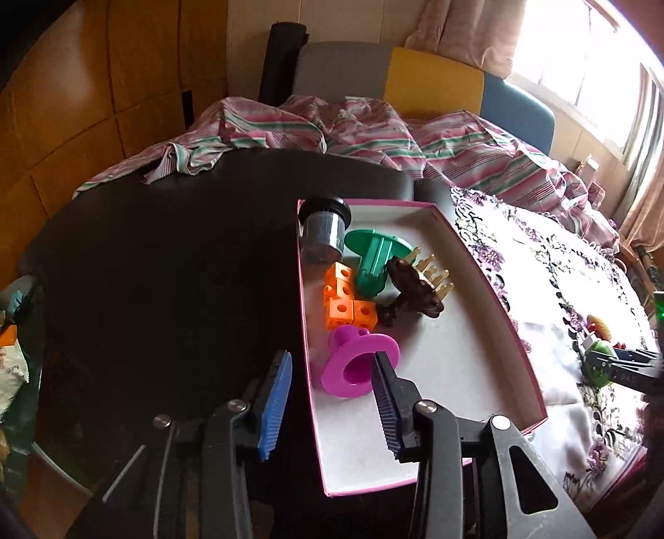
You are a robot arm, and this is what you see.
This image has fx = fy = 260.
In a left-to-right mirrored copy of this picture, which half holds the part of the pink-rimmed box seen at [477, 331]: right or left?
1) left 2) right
1
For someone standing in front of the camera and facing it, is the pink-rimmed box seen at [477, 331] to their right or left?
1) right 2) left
2
